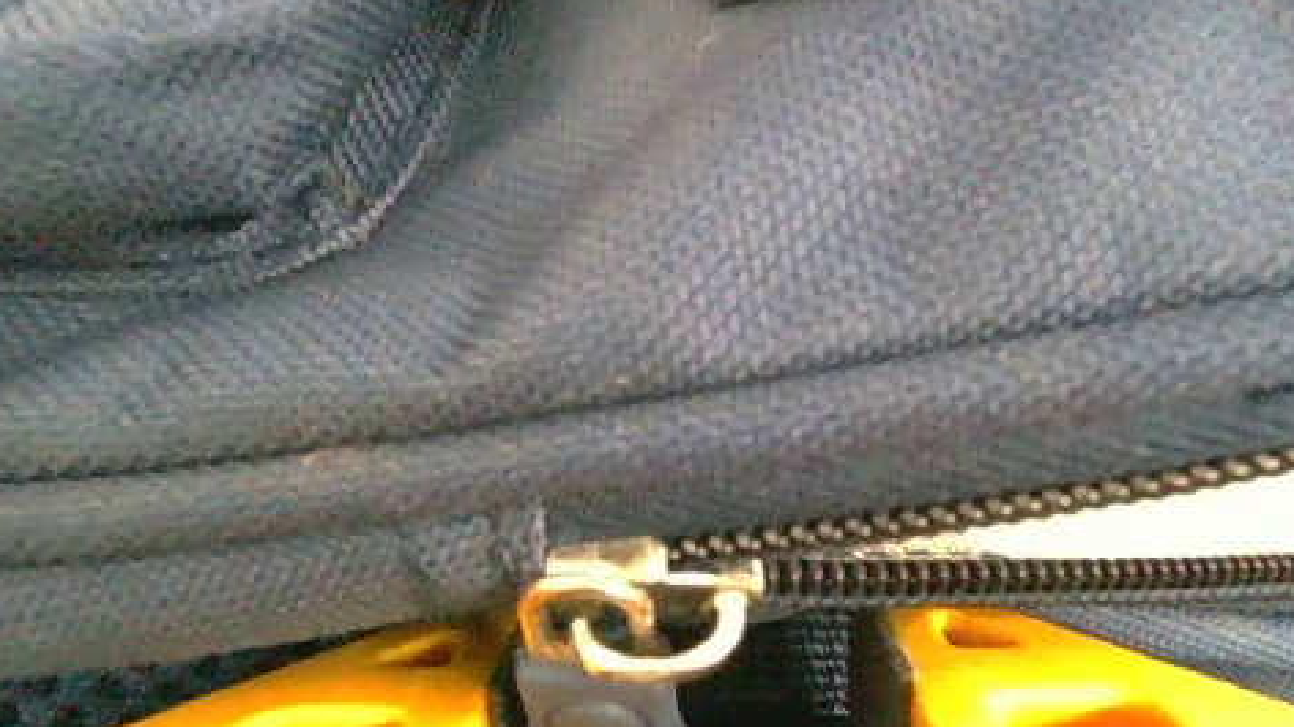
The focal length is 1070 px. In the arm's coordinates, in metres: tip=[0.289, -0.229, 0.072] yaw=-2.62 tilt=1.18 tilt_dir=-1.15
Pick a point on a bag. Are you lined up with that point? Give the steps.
Bag: pixel (980, 80)
Where the gripper would land, going straight down: (690, 633)
Offset right in the picture ≈ 0.006 m
Offset up in the picture ≈ 0.017 m
Picture right, in the arm's axes = (cos(yaw), sin(yaw)) = (cos(-2.62), sin(-2.62)) = (-0.867, -0.498)
Picture up, in the arm's axes = (-sin(yaw), cos(yaw)) = (0.498, -0.867)
Move = offset right × picture right + offset up × picture up = 0.006 × (-0.867, -0.498) + 0.017 × (0.498, -0.867) = (0.003, -0.018) m
Target = tip + move = (0.289, -0.229) + (0.003, -0.018) = (0.292, -0.247) m
Distance to move = √(0.003² + (-0.018)²) = 0.018 m
Lined up (within 0.02 m)? 0.018 < 0.02, so yes
